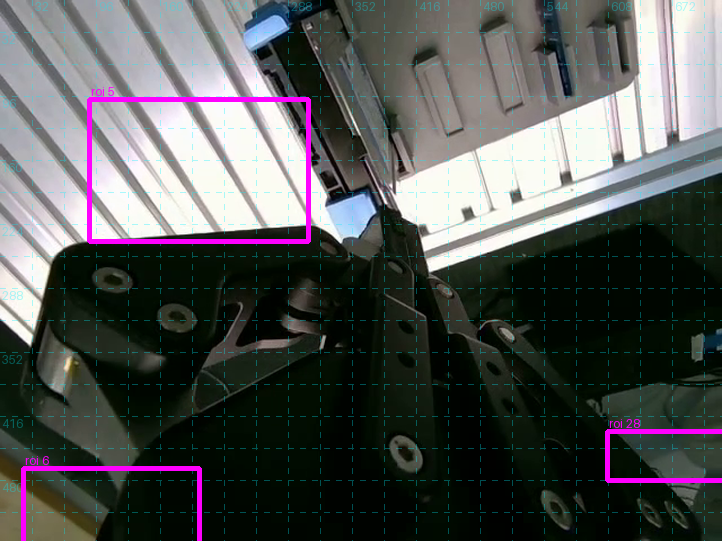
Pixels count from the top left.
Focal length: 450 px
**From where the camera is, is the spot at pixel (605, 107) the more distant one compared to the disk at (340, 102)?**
yes

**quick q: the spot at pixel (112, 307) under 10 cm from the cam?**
yes

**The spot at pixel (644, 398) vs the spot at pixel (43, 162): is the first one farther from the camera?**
yes

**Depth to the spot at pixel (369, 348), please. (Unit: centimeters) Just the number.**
8.8

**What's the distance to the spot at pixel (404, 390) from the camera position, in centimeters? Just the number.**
7.8

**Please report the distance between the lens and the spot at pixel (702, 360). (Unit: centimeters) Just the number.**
103.8

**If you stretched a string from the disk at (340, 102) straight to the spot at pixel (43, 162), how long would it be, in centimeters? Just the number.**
30.1

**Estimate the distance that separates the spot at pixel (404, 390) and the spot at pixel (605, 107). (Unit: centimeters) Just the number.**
32.2

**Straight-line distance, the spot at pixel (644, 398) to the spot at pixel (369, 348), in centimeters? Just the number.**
165.0

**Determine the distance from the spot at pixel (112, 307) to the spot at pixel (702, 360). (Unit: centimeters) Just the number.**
130.1

